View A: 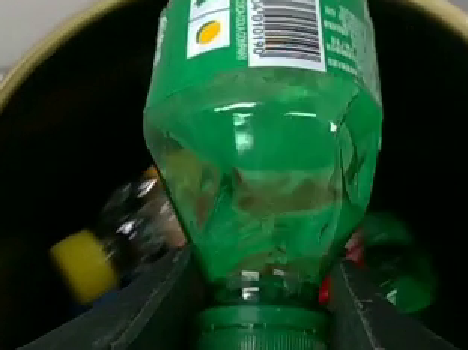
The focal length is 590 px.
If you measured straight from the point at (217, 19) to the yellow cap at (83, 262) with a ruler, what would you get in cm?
~17.8 cm
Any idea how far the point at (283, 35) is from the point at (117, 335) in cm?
~7.2 cm
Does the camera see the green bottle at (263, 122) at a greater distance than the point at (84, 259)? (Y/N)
N
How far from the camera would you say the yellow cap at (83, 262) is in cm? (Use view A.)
~28.1 cm
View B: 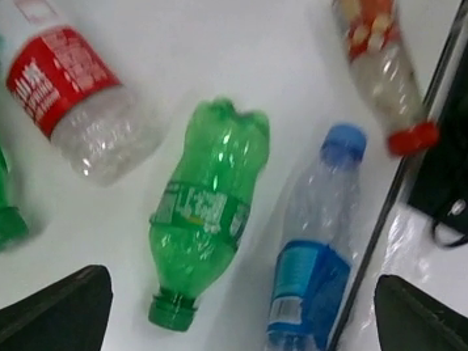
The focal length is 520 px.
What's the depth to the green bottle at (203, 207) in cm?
~33.2 cm
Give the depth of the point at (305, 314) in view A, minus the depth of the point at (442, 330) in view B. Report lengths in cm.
2.5 cm
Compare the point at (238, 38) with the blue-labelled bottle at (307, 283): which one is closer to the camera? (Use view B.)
The blue-labelled bottle at (307, 283)
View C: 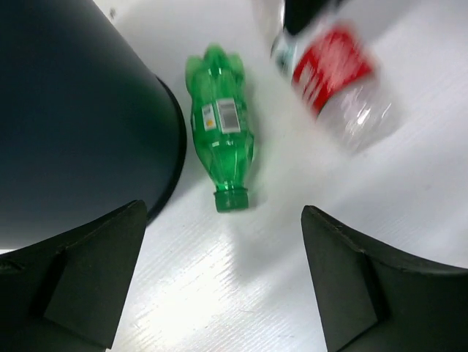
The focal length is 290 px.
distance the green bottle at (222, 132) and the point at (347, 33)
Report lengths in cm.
~13.8 cm
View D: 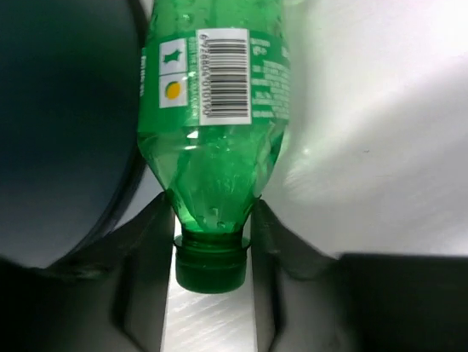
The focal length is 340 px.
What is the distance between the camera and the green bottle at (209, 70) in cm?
~10.7 cm
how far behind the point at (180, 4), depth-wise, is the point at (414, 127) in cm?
~3.6 cm
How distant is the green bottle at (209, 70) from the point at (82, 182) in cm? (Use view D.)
~9.8 cm
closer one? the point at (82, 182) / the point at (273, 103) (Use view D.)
The point at (273, 103)
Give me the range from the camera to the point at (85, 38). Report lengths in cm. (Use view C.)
~17.0 cm
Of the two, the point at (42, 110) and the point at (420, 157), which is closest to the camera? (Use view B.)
The point at (42, 110)
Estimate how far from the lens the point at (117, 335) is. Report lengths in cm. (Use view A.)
~9.1 cm
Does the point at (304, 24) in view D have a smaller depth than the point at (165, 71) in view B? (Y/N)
Y
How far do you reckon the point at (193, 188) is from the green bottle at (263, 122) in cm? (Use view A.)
~2.2 cm
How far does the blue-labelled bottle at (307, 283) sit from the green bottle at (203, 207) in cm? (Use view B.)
~8.2 cm
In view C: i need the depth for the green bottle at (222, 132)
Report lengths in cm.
~24.9 cm
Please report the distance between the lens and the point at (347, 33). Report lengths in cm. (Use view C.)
~24.6 cm
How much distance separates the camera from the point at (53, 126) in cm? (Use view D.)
~17.0 cm
